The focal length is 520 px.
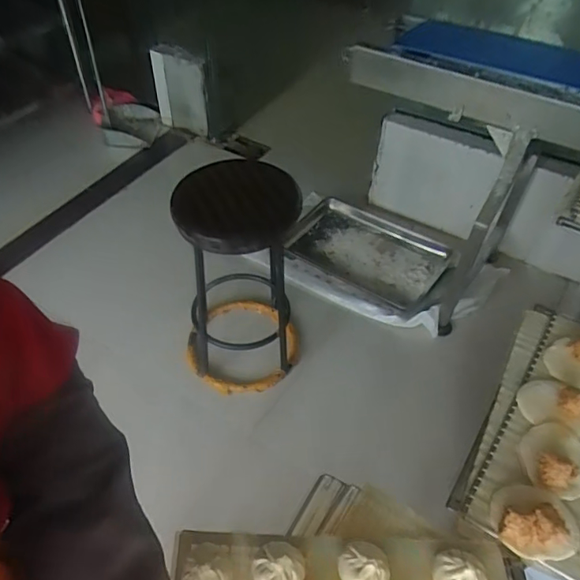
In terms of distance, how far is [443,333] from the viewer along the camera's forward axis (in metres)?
1.790

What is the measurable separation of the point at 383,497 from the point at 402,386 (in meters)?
1.119

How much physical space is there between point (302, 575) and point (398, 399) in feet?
4.017

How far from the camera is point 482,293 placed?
1.855 metres

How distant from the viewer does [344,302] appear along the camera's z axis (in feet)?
6.450

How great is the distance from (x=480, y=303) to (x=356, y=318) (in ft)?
1.394

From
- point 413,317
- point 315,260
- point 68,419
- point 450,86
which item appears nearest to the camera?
point 68,419

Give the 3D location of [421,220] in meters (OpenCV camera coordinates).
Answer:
(0.531, -0.276, 2.187)

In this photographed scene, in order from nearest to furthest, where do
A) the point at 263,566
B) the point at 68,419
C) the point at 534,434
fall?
the point at 68,419, the point at 263,566, the point at 534,434

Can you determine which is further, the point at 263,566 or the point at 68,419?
the point at 263,566

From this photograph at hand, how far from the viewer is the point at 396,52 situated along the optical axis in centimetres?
143.6

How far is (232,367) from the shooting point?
1610 millimetres

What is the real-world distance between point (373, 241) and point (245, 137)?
1122mm

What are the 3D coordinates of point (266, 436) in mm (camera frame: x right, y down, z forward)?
(-83, 511, 1758)

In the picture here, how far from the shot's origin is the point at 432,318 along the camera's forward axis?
1802 millimetres

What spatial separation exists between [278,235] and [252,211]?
106mm

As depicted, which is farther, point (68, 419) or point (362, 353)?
point (362, 353)

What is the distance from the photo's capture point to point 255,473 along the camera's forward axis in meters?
1.741

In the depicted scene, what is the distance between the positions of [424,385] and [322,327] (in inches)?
17.01

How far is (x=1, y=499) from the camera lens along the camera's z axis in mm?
309

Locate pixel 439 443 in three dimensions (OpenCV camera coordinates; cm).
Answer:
(45.8, 47.5, 159.3)

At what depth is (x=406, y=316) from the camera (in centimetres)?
184.8
